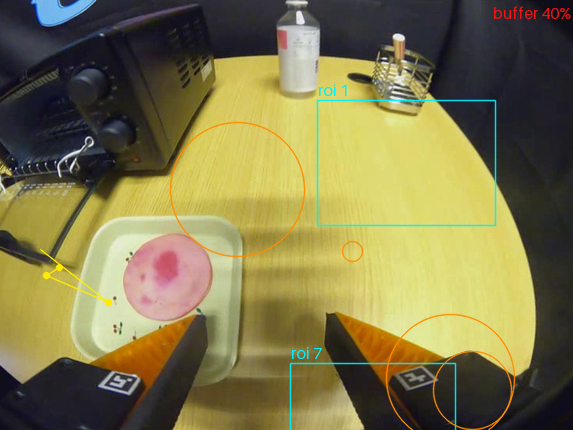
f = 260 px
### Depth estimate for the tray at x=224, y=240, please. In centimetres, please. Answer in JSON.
{"answer_cm": 21.9}

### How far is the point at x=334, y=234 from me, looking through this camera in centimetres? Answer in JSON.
{"answer_cm": 21.7}

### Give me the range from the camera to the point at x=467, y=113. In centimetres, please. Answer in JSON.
{"answer_cm": 64.9}

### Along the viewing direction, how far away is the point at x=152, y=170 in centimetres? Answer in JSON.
{"answer_cm": 28.7}

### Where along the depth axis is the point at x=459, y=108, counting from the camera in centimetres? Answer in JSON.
{"answer_cm": 66.6}

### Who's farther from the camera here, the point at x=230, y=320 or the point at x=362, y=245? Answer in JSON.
{"answer": "point at x=362, y=245"}

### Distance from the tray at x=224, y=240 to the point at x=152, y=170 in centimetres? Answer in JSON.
{"answer_cm": 15.9}

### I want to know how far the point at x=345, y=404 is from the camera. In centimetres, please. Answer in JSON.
{"answer_cm": 12.6}

